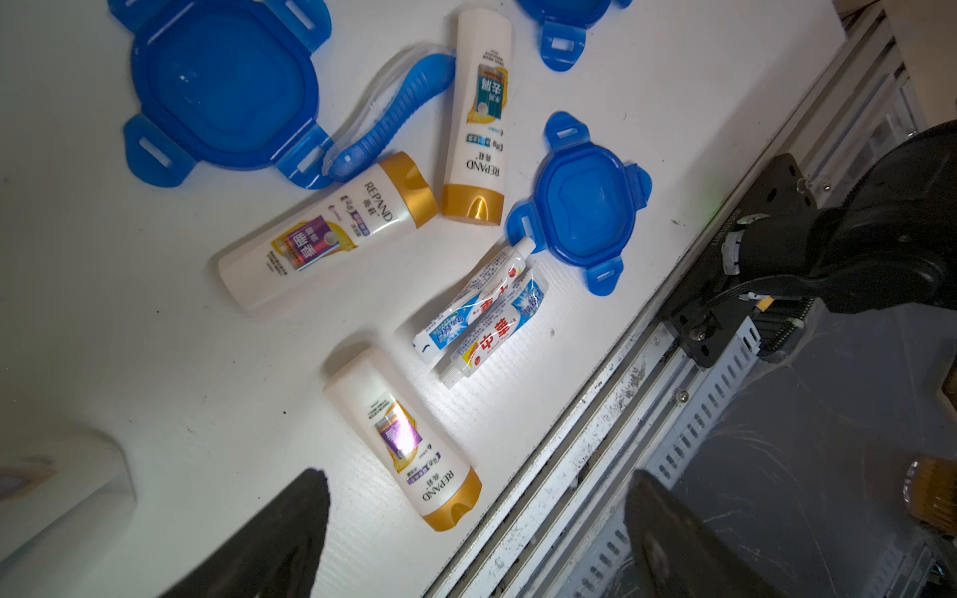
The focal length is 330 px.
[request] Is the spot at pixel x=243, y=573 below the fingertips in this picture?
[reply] Yes.
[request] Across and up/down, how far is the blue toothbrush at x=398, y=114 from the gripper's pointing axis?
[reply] You'd move 4.6 cm left and 9.0 cm up.
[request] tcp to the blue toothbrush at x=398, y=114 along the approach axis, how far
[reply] About 16.1 cm, forward only.
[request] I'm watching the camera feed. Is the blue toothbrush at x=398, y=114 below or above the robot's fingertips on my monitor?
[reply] In the frame, the blue toothbrush at x=398, y=114 is above the robot's fingertips.
